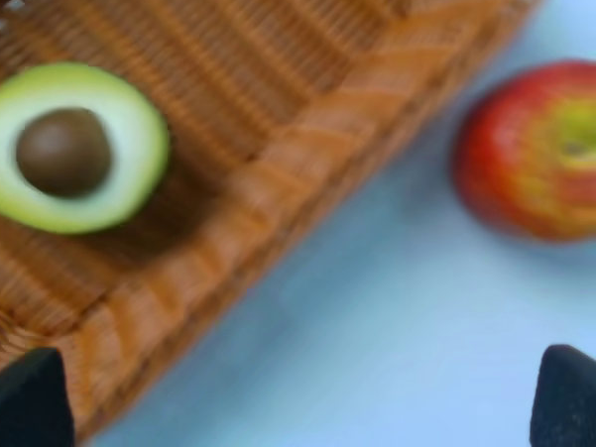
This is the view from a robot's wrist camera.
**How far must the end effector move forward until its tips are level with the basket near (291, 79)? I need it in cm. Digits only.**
19.1

